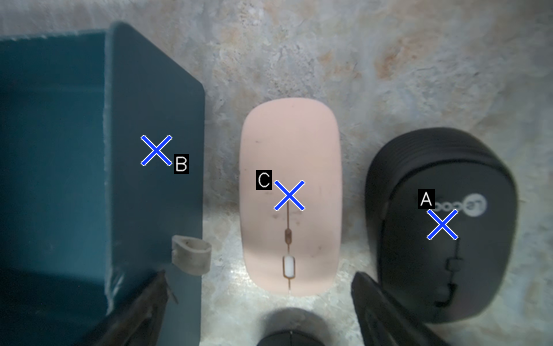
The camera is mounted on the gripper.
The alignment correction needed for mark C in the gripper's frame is 1 centimeter right and 3 centimeters up.
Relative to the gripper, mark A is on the right.
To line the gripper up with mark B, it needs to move 5 centimeters left.
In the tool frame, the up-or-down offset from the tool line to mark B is 6 centimeters up.
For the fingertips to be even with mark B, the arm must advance 2 centimeters.
